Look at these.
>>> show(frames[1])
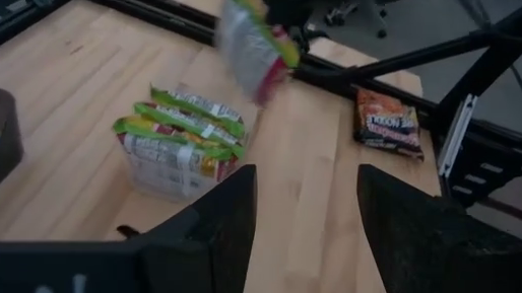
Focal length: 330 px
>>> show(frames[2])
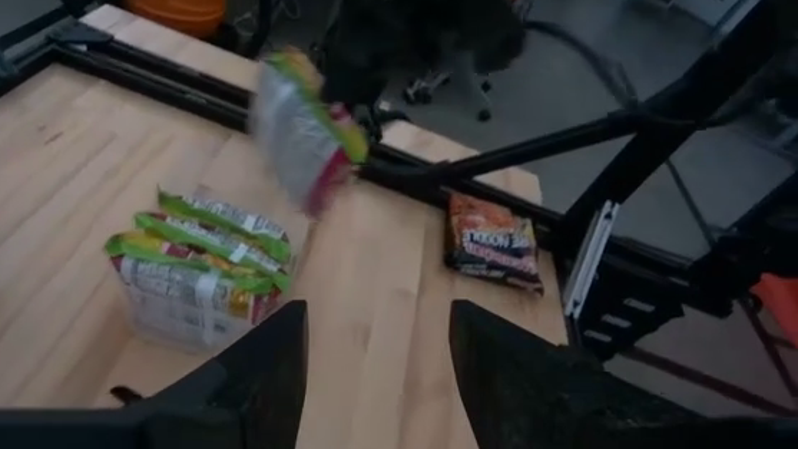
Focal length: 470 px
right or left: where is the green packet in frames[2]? left
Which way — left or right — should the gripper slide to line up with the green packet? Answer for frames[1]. left
